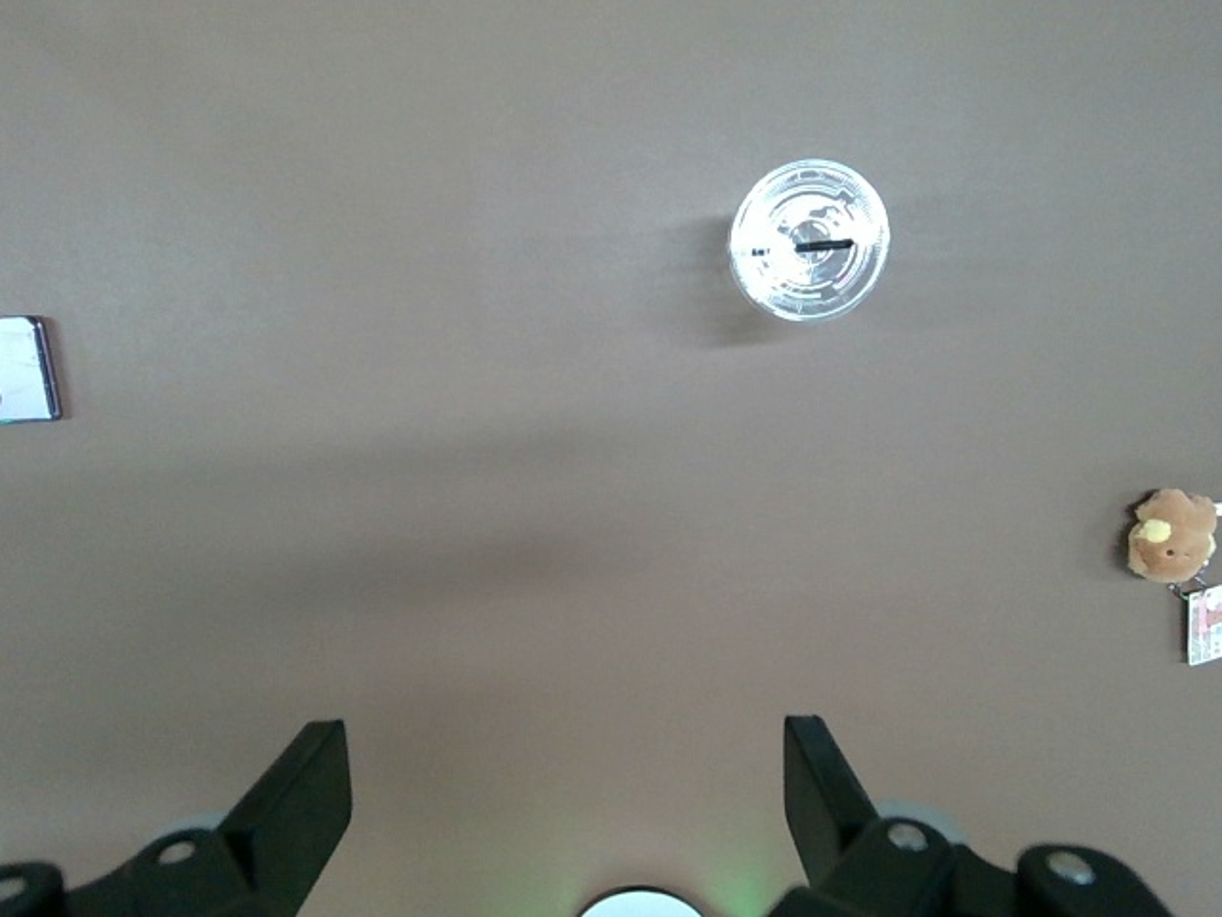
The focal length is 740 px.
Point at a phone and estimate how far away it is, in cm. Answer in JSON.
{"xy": [27, 373], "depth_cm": 60.7}
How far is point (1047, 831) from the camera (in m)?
0.679
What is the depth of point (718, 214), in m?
0.579
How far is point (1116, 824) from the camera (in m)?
0.676
